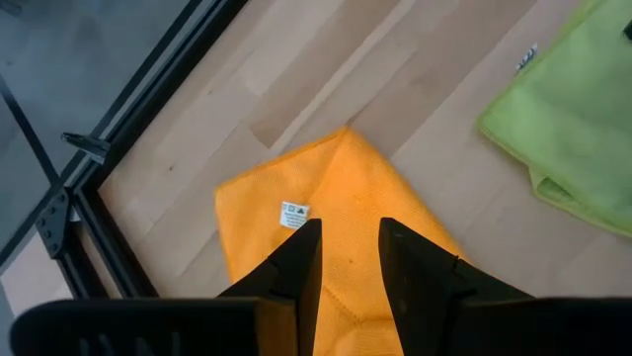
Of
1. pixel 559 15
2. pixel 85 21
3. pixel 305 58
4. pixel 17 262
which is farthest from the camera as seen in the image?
pixel 85 21

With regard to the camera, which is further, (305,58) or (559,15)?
(305,58)

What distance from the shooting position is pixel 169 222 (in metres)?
0.33

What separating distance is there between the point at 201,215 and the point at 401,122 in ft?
0.70

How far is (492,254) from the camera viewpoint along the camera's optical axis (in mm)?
230

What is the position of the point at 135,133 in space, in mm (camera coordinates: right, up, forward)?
(-213, 54, 369)

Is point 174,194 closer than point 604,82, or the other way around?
point 604,82

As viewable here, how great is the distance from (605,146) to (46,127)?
2.56 meters

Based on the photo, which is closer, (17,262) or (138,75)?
(17,262)

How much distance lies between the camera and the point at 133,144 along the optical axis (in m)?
0.37

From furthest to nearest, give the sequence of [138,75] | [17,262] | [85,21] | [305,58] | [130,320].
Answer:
[85,21]
[138,75]
[17,262]
[305,58]
[130,320]

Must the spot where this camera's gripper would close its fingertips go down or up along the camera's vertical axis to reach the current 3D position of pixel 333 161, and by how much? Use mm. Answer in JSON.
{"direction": "up", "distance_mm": 35}

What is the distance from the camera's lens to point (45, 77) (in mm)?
2046

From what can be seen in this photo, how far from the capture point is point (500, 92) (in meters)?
0.25

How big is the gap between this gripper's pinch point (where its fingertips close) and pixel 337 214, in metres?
0.15

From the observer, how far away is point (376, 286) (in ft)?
0.79

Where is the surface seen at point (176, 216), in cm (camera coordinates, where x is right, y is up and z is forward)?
(-14.9, -3.7, 33.2)

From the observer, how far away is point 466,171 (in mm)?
246

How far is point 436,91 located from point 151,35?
1984mm

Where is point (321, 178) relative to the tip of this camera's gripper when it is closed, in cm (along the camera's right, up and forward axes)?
(-0.8, 2.1, 16.3)

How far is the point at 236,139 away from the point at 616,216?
1.016ft

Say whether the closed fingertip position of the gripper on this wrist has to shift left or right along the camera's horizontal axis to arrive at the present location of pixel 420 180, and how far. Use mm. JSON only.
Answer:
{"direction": "right", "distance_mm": 71}

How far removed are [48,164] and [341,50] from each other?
7.401ft

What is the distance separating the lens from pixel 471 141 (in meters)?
0.25

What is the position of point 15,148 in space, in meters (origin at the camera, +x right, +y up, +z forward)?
(-1.929, 0.203, 2.010)

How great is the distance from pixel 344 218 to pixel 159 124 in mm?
246

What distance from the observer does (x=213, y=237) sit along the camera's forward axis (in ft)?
1.02
